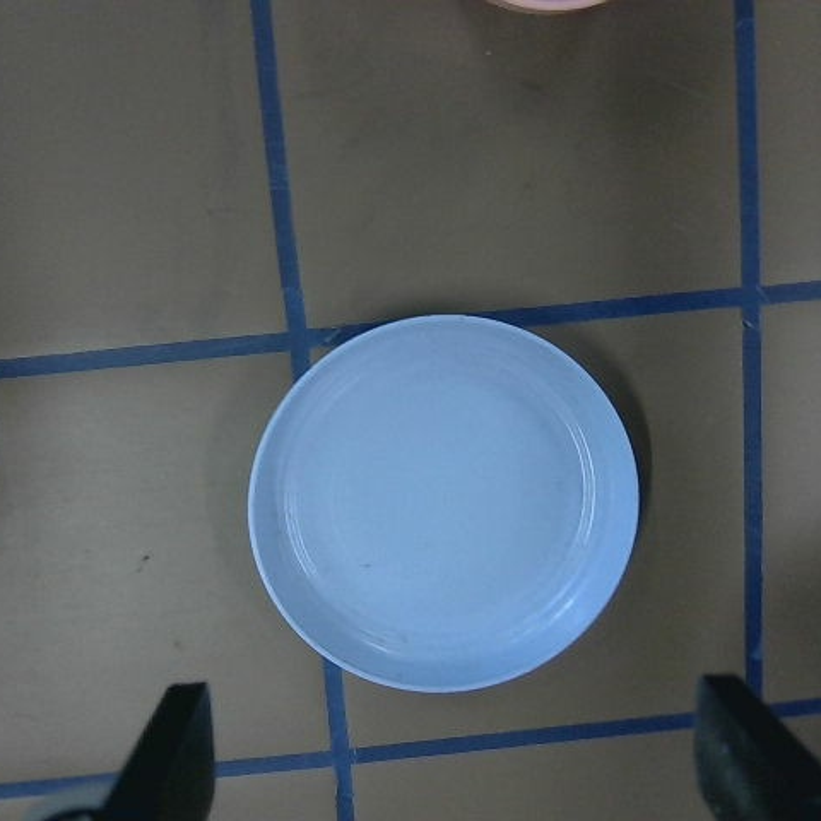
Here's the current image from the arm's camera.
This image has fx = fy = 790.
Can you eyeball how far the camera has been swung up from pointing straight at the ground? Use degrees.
10°
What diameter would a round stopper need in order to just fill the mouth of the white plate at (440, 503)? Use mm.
193 mm
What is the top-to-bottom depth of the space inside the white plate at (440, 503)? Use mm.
18 mm
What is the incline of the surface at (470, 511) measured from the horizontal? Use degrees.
0°
